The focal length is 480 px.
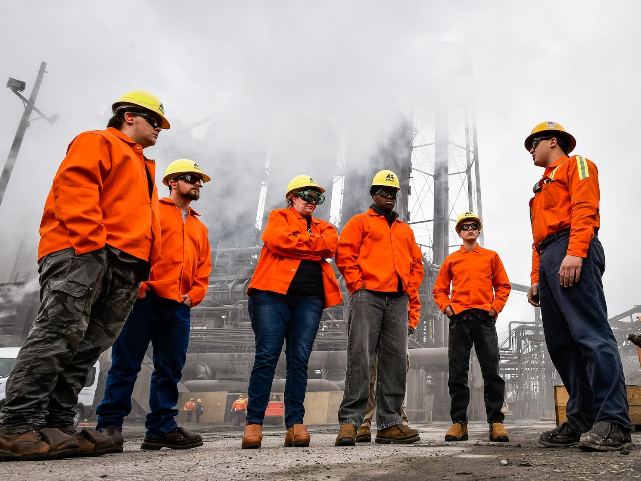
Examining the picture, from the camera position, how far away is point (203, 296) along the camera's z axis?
10.2 ft

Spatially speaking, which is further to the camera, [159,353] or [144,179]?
[159,353]

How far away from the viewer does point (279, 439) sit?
12.4 feet

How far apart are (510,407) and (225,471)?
119 feet

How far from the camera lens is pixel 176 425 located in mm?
2850

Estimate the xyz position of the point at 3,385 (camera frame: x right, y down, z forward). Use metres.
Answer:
(-4.82, 2.20, 7.28)

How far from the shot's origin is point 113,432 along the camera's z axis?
2.52 m

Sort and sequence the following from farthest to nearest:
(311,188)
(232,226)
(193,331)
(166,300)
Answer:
1. (232,226)
2. (193,331)
3. (311,188)
4. (166,300)

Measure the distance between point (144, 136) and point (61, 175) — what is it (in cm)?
60

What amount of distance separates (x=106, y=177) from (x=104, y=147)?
0.14 metres

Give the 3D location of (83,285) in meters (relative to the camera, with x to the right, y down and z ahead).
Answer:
(-0.98, 0.18, 1.98)

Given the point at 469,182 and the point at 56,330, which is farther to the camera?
the point at 469,182

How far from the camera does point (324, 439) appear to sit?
11.4 feet

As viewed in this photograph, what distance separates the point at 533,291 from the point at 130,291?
94.5 inches

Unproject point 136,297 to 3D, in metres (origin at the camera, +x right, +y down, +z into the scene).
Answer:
(-0.91, 0.28, 2.37)

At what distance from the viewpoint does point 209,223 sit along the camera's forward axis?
26.6 meters

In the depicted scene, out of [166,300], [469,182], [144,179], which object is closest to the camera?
[144,179]

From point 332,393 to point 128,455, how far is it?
1295 cm

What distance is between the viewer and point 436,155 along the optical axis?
22.8 metres

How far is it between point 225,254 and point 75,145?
19284 millimetres

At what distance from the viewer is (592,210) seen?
2.57 meters

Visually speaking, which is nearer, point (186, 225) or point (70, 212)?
point (70, 212)

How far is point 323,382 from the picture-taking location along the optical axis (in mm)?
15166
